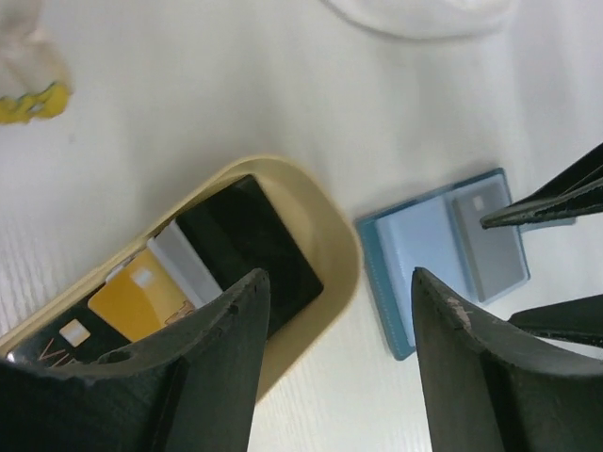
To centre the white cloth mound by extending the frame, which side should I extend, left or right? Right.
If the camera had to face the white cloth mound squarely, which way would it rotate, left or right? Right.
